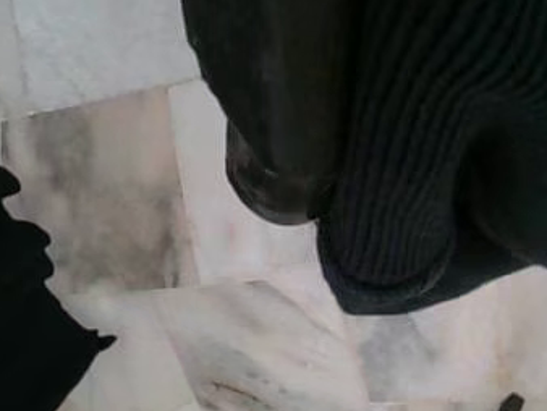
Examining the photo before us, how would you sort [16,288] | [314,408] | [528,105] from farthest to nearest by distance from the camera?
[314,408]
[16,288]
[528,105]

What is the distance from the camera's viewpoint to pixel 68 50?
2.950 feet

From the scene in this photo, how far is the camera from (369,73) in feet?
0.21

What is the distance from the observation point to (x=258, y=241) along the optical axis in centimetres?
92.4

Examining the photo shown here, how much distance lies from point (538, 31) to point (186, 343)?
1027 millimetres

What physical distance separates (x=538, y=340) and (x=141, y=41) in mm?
662

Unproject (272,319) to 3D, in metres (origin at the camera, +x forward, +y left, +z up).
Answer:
(0.970, 0.001, -0.176)

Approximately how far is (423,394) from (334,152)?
0.94 meters

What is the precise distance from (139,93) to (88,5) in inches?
4.93

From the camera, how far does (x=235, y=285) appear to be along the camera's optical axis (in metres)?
0.97

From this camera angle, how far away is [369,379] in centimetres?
95.6

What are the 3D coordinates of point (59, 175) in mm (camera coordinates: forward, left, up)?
(986, 321, 42)

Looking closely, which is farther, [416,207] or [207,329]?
[207,329]

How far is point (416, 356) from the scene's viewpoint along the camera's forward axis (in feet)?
3.00

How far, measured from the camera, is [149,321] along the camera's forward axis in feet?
3.44

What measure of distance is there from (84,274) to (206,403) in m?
0.30

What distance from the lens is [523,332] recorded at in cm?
85.0

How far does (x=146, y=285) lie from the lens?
1021 millimetres

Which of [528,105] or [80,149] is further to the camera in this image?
[80,149]

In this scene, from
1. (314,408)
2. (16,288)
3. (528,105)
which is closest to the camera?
(528,105)

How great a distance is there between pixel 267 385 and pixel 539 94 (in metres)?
1.01

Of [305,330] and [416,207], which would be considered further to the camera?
[305,330]

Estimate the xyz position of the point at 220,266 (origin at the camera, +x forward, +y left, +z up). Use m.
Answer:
(0.960, 0.078, -0.093)
